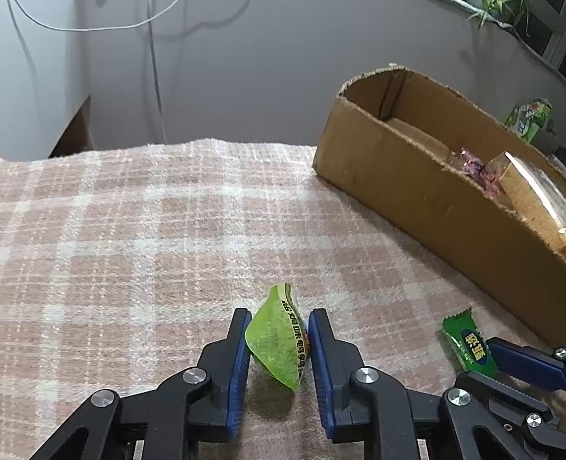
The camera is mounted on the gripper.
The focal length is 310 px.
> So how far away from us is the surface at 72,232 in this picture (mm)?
142 mm.
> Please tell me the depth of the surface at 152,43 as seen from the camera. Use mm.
451 mm.
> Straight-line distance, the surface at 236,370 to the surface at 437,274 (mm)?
145 mm.
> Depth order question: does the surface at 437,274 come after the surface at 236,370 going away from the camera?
Yes.
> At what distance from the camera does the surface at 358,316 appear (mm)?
145 mm.
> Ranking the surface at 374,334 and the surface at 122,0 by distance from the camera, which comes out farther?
The surface at 122,0.
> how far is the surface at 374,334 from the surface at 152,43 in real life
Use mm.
580 mm.
